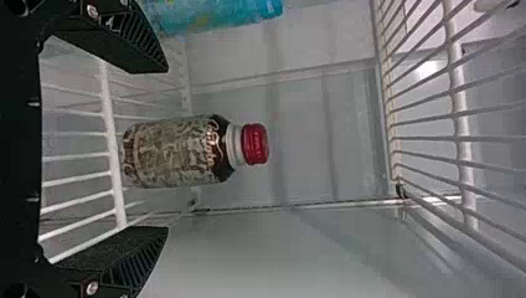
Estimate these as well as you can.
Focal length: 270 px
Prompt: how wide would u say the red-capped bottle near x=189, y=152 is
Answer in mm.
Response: 60 mm

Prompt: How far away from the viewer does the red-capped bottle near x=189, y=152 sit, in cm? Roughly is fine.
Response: 23 cm

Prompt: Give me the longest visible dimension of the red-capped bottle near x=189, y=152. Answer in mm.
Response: 129 mm

